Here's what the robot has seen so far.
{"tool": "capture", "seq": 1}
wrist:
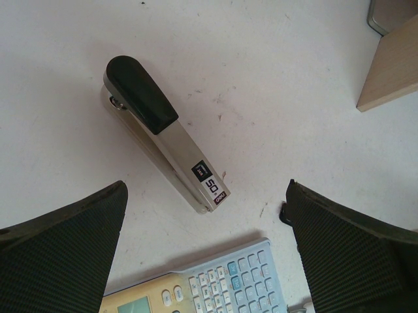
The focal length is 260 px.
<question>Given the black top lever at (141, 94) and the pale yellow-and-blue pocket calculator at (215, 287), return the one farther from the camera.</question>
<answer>pale yellow-and-blue pocket calculator</answer>
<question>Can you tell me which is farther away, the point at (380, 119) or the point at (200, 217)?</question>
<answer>point at (380, 119)</answer>
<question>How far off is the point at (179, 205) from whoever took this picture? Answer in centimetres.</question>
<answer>24.2</answer>
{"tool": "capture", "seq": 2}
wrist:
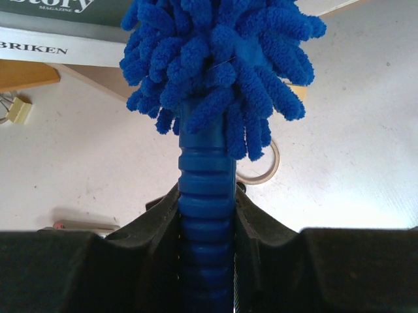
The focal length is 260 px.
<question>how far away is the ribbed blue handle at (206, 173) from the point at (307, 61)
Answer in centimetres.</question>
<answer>6.1</answer>
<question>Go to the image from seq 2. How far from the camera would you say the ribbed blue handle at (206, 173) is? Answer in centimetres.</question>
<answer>10.8</answer>
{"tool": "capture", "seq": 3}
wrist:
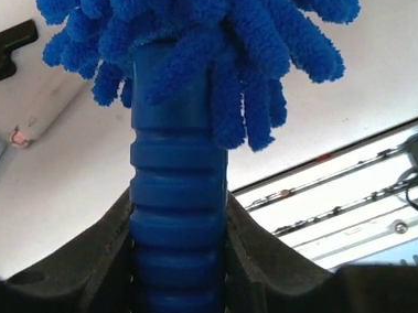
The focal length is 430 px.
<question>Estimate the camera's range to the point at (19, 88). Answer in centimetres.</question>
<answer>41.3</answer>
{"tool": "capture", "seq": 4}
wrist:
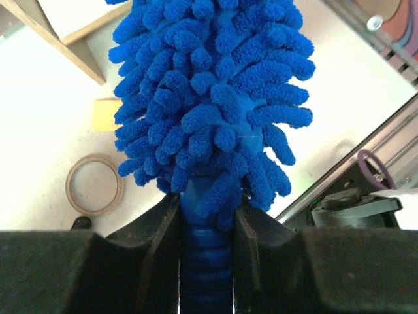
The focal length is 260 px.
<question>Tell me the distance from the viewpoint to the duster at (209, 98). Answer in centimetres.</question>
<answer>10.4</answer>
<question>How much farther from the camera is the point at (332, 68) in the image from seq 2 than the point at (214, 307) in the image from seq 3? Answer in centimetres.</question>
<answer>33.0</answer>
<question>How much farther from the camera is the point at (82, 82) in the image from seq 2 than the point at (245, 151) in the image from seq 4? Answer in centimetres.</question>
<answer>43.1</answer>
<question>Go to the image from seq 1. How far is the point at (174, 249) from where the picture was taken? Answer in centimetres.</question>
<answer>23.2</answer>
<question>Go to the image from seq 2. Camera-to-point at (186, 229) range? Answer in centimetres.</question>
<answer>10.7</answer>
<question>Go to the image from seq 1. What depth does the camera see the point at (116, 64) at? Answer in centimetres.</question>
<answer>18.8</answer>
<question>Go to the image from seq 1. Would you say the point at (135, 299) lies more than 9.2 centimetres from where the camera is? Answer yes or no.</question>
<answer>yes</answer>
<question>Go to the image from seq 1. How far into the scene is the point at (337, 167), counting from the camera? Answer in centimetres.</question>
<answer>31.6</answer>
